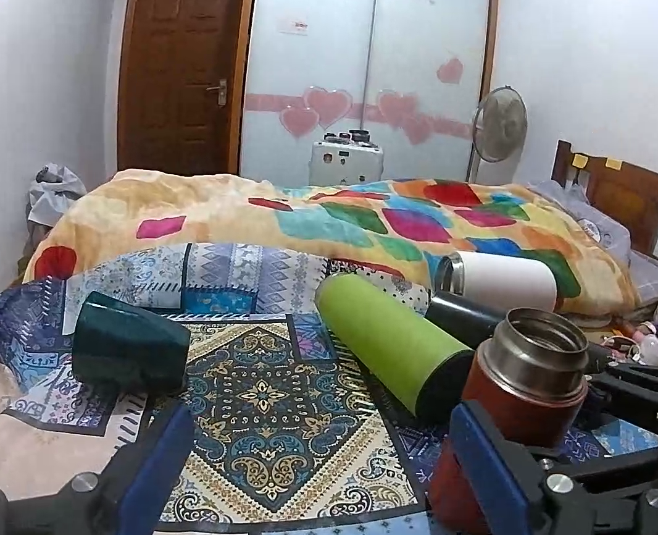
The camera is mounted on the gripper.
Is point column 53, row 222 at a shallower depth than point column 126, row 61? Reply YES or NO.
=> YES.
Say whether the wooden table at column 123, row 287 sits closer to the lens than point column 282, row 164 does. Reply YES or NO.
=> I don't see any wooden table in this image.
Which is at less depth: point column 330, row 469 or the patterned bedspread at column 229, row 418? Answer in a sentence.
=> Point column 330, row 469 is the nearer one.
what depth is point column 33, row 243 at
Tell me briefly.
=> About 4.5 feet.
